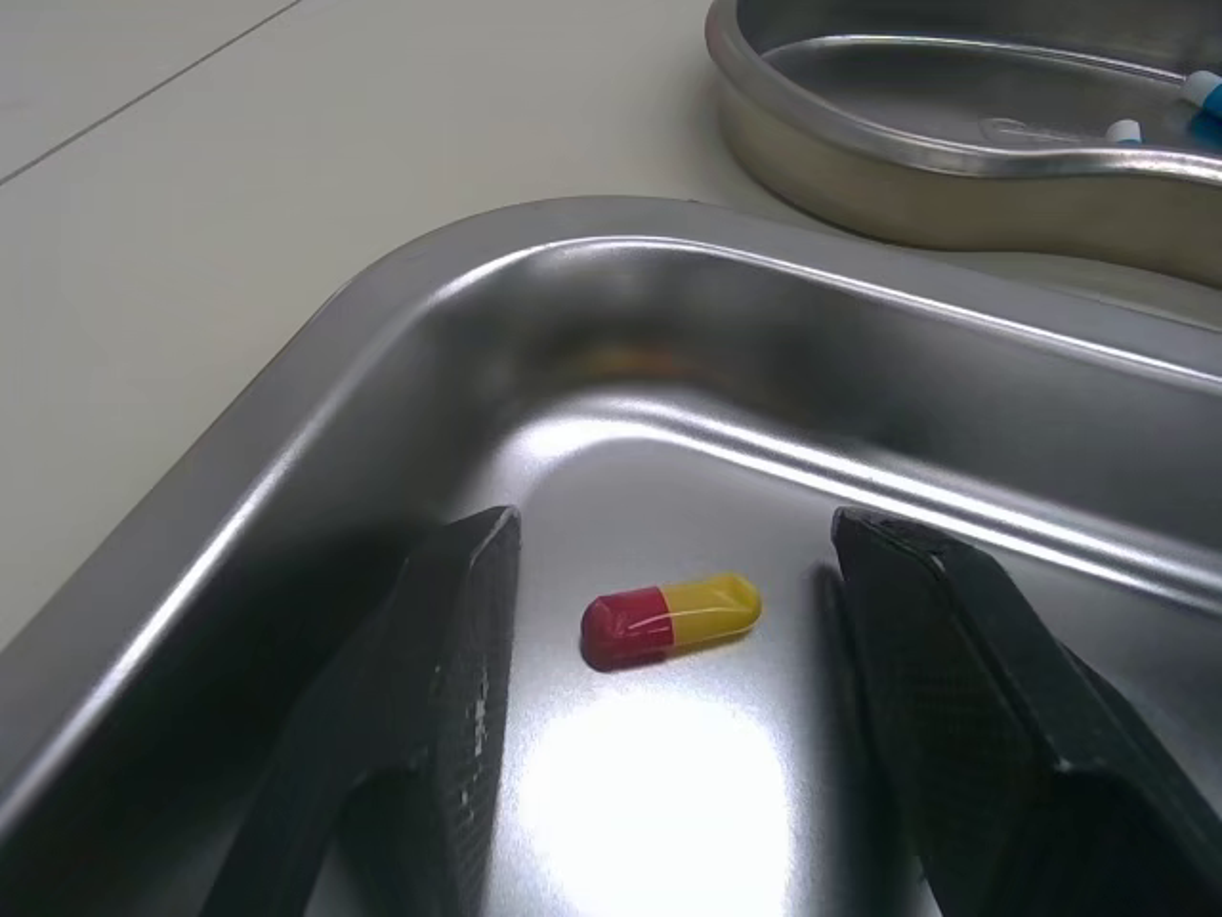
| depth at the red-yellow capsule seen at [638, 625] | 9.1 centimeters |
